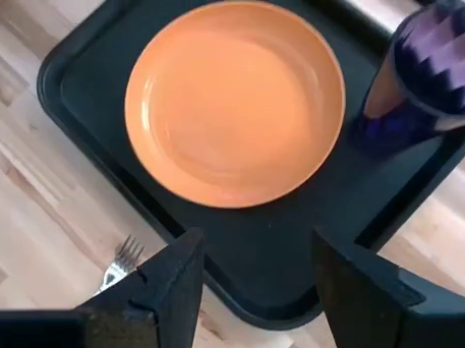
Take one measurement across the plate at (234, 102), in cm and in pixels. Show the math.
Physical size ~ 25.1 cm
Edge pixels: (125, 104), (344, 104)
Size in the image = 344 - 125 = 219 px
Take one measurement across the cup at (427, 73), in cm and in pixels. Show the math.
Physical size ~ 8.6 cm
Edge pixels: (402, 23), (455, 129)
Size in the image = sqrt((455 - 402)**2 + (129 - 23)**2) = 119 px
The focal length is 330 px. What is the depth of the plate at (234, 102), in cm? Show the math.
Distance from the camera = focal length * physical size / size in the image = 330 * 25.1 / 219 = 37.8 cm
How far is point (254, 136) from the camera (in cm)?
39.3
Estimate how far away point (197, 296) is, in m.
0.092
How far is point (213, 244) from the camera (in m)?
0.378
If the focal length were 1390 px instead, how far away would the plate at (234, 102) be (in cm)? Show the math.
Distance from the camera = focal length * physical size / size in the image = 1390 * 25.1 / 219 = 159.3 cm
